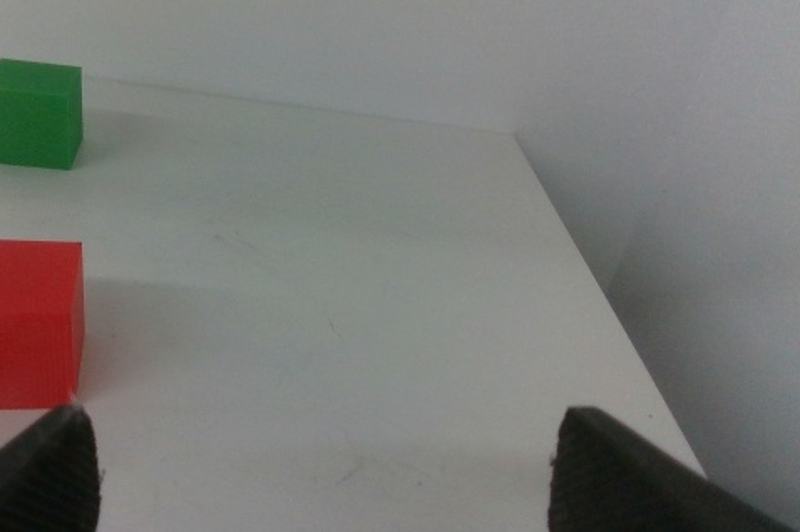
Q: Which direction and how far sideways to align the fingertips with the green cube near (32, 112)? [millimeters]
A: left 167mm
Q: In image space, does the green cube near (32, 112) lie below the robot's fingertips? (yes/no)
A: no
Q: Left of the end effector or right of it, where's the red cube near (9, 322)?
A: left
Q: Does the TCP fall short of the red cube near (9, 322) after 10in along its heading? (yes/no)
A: no
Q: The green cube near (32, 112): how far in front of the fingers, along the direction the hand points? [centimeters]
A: 36.9cm
